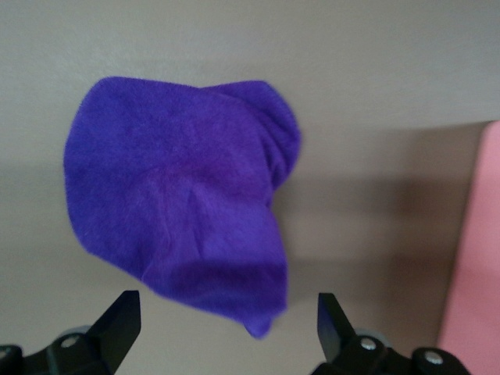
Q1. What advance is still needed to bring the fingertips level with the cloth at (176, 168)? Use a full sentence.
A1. The cloth at (176, 168) lies ahead of the gripper tips, along the gripper axis, by 7.2 centimeters.

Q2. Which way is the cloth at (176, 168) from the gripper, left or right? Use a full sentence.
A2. For alignment with the cloth at (176, 168), the direction of travel is left.

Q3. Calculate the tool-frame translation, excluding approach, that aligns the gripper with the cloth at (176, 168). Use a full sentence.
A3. Aligning the claw with the cloth at (176, 168) in the gripper frame takes 4.6 centimeters to the left and 6.7 centimeters up.

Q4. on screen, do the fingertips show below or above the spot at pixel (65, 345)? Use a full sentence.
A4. The fingertips appear above the spot at pixel (65, 345) in the picture.

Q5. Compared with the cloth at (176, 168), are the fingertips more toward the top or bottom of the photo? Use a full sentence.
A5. The fingertips are closer to the bottom edge than the cloth at (176, 168).

